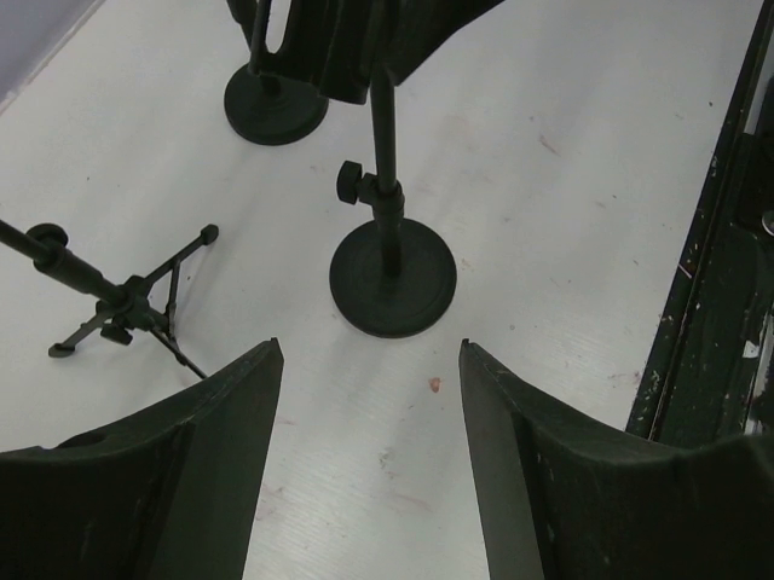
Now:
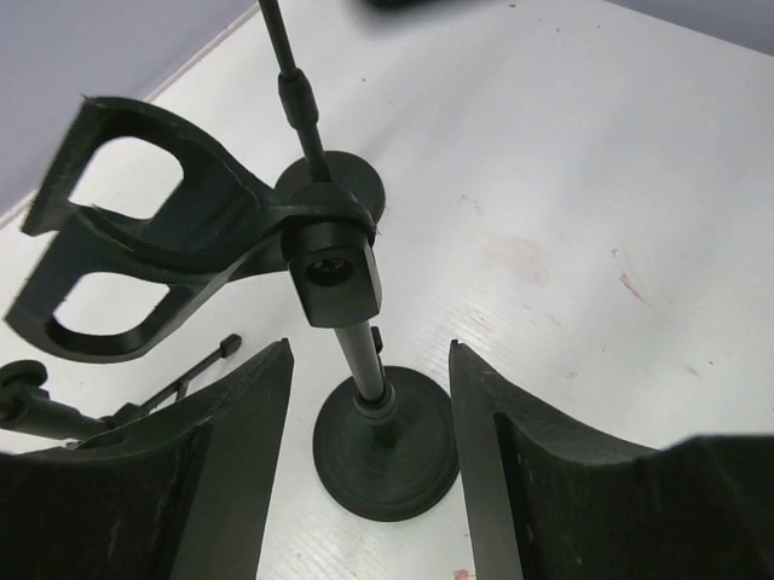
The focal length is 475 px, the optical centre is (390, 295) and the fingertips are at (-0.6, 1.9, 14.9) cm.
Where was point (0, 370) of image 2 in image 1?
[32, 229]
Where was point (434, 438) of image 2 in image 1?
[432, 269]
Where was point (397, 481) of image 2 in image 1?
[400, 304]
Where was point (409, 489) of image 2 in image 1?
[410, 311]
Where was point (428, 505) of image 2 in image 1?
[424, 323]
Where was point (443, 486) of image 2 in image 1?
[439, 307]
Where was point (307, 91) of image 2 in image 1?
out of view
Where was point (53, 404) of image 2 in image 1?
[82, 261]
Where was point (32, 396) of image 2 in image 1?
[63, 249]
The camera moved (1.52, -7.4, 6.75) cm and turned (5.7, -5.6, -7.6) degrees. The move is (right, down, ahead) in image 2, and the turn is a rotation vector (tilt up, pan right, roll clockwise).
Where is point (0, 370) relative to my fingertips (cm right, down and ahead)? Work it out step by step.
In image 1: (32, 229)
Lens distortion: small
With the camera's turn undone = (32, 229) rotated by (-5.7, 5.6, 7.6) degrees = (112, 239)
Disparity in y = 239 - 370 = -131 px
Pixels from centre = 239 - 295 = -56 px
Depth = (focal length · move down - pixels from centre · move ahead) / disparity = (475 · (-7.4) - (-56) · 6.75) / (-131) = (-3515 - (-378)) / (-131) = -3137 / (-131) = 23.9 cm
Right of the camera ≈ -19.9 cm
Down from the camera ≈ 3.8 cm
From the fingertips = (right, down, depth) - fingertips = (-19.9, 3.8, 23.9) - (-0.6, 1.9, 14.9) = (-19.3, 1.9, 9.0) cm
Between the fingers? no
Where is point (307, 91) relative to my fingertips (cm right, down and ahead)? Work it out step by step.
In image 1: out of view, so can't triangulate
Estimated depth ≈ 34.3 cm
Right of the camera ≈ -6.0 cm
Down from the camera ≈ -14.9 cm
From the fingertips = (right, down, depth) - fingertips = (-6.0, -14.9, 34.3) - (-0.6, 1.9, 14.9) = (-5.4, -16.8, 19.4) cm
Between the fingers? no
